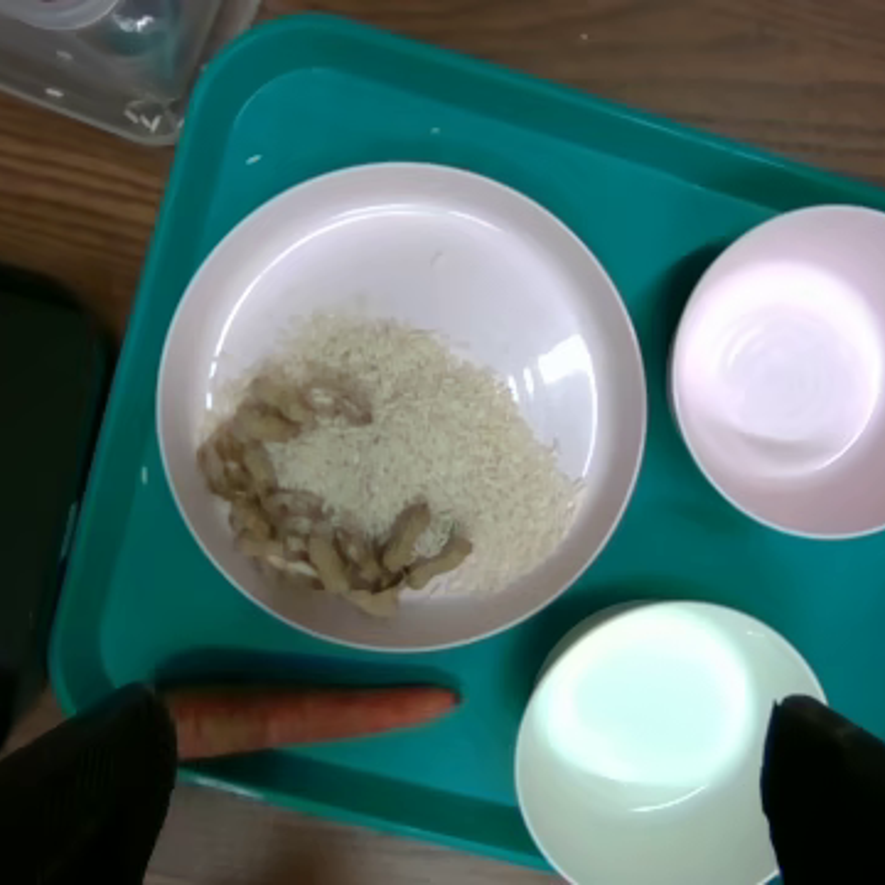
Query: Could you estimate how far the teal tray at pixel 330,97 is from the camera?
Result: 0.314 m
Query: Tell me if the white bowl at pixel 832,352 is further right than the fingers. Write 1 for yes and 0 for no.
Result: 1
Query: how much do we translate the arm in the plane at right angles to the fingers to target the teal tray
Result: left 0.056 m, then up 0.057 m
Query: Determine the left-right offset of the carrot from the fingertips.
Result: left 0.090 m
